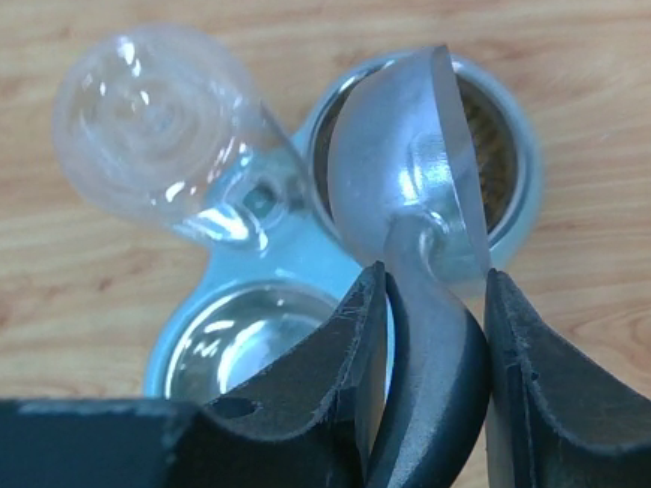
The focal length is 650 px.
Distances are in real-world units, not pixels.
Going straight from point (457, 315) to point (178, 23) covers 394 millimeters.
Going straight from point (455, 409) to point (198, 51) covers 165 millimeters.
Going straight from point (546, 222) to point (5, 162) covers 357 millimeters.
